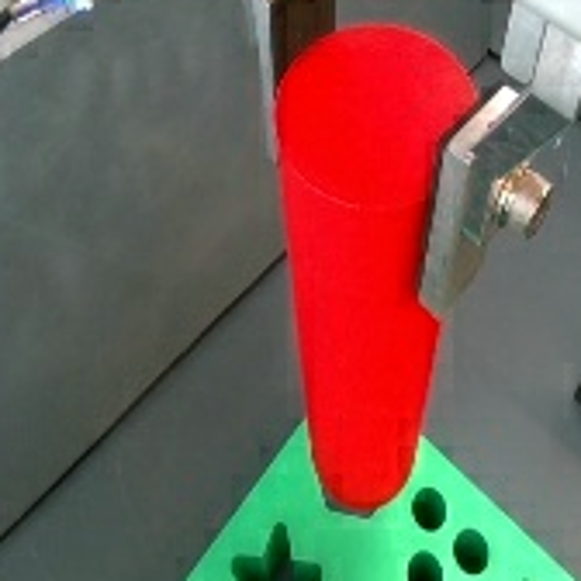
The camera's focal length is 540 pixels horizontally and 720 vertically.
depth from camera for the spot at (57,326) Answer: 41.8 cm.
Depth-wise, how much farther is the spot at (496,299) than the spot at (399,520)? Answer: Looks like 13.4 cm.
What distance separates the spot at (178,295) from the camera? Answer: Roughly 46.3 cm from the viewpoint.
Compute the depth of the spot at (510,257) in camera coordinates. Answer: Roughly 49.4 cm from the viewpoint.
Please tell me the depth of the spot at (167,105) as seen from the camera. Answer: It's 45.0 cm away.
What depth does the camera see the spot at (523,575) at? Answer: Its depth is about 31.7 cm.
